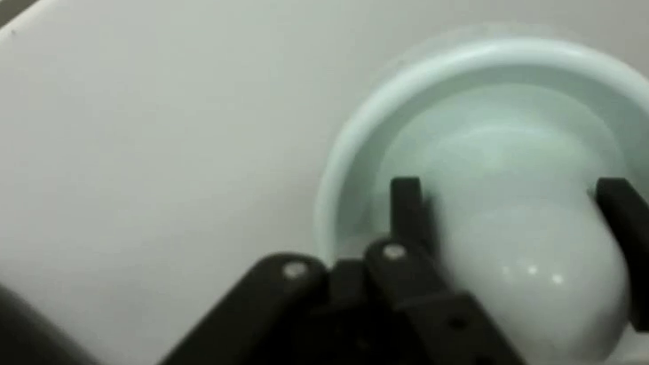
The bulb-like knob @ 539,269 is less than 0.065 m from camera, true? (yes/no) no
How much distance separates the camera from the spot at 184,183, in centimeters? 27.6 cm
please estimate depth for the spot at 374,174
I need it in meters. 0.172 m
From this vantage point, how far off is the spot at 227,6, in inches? 9.1 in
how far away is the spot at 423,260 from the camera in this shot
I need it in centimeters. 12.2 cm
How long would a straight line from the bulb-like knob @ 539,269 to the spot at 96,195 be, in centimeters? 20.4 cm
